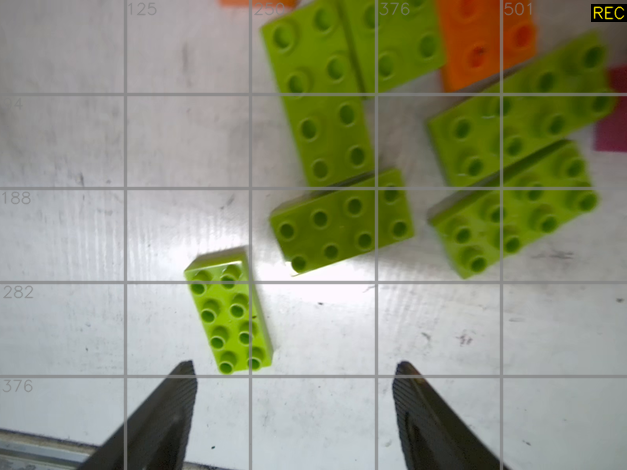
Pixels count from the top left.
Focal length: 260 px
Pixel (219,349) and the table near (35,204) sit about 116 mm from each other.
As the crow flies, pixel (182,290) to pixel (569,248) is 207 mm.
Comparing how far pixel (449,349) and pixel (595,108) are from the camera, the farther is pixel (449,349).
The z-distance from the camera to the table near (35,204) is 120 mm.
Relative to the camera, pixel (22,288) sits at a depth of 132 mm.
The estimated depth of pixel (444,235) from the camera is 130 mm.
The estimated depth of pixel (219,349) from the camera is 139 mm.
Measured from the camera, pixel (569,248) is 150 mm away.
